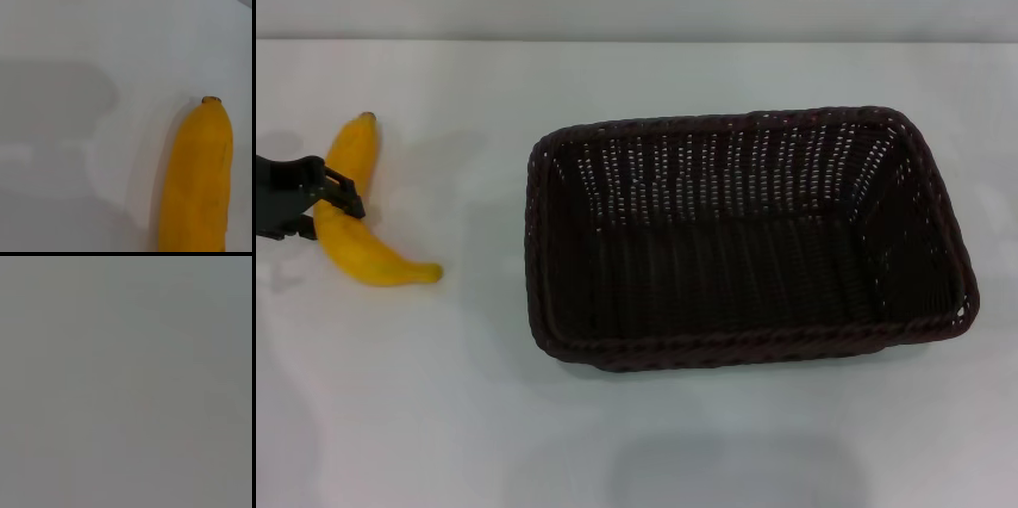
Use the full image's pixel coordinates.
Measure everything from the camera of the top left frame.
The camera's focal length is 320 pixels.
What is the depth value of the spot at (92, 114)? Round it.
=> 22 cm
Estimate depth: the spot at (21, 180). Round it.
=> 19 cm
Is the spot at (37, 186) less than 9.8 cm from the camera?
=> no
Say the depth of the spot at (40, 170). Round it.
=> 20 cm
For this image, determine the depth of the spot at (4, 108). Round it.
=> 19 cm
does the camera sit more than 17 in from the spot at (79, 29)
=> no
